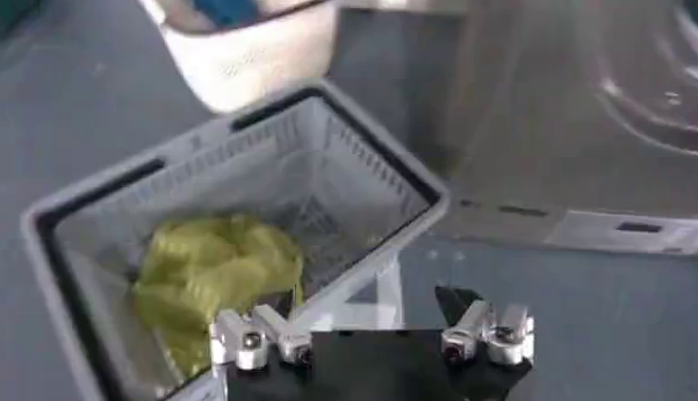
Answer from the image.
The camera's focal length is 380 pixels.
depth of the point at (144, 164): 20.8 inches.
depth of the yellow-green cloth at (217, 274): 21.1 inches.
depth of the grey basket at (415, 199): 21.1 inches.
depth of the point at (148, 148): 33.1 inches.
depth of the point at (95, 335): 15.1 inches.
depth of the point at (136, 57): 40.9 inches.
